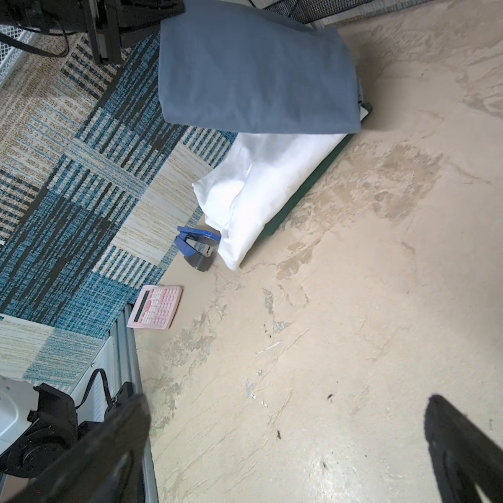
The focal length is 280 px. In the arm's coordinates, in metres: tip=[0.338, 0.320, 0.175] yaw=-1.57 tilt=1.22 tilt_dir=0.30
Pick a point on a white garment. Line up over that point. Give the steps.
White garment: at (265, 166)
Where the gripper would land: (430, 441)
Error right in the image ≈ -0.100 m
Error up in the image ≈ 0.285 m
Image right, in the arm's axes = (cos(yaw), sin(yaw)) = (cos(-1.57), sin(-1.57)) = (0.001, -1.000)
Image up, in the arm's axes = (-sin(yaw), cos(yaw)) = (1.000, 0.001)
Move = error right × image right + error up × image up = -0.100 × (0.001, -1.000) + 0.285 × (1.000, 0.001) = (0.285, 0.100) m
Goal = tip + move = (0.338, 0.320) + (0.285, 0.100) = (0.623, 0.420) m
Length of the move = √(0.285² + 0.100²) = 0.302 m
Lined up before moving (within 0.02 m)? 0.302 ≥ 0.02, so no
